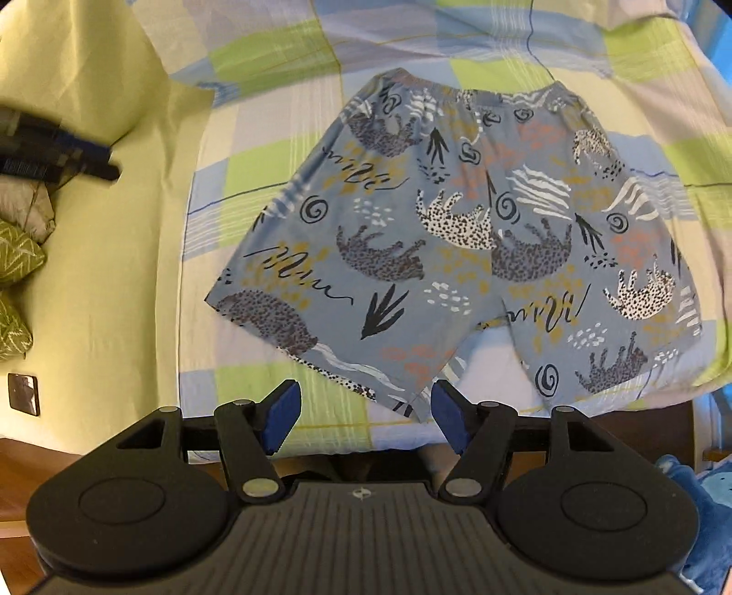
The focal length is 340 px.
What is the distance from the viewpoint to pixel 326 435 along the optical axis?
0.337 m

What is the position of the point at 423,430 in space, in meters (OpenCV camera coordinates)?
(0.062, 0.121, 0.322)

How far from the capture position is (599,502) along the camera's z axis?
4.6 centimetres

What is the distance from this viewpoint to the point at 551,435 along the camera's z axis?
0.225ft

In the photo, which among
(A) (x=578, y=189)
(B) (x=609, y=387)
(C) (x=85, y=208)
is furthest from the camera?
(C) (x=85, y=208)

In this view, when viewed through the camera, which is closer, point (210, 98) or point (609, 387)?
point (609, 387)

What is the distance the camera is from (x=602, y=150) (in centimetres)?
34.2

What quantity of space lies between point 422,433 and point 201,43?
57.3 centimetres

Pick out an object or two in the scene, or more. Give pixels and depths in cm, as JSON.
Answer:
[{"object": "checked bedsheet", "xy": [284, 55], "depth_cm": 39.2}, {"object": "yellow-green sofa cushion", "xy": [92, 256], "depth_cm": 45.7}]

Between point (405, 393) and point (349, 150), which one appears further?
point (349, 150)

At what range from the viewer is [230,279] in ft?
1.233

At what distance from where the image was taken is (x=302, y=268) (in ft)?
1.187

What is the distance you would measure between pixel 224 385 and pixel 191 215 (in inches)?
9.42

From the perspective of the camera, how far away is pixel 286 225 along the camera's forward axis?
372 mm

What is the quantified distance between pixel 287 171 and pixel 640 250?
0.452m

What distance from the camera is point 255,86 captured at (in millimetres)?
444

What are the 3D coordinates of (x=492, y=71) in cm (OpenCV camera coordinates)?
(19.9, -36.2, 40.3)

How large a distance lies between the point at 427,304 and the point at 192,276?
28.9cm
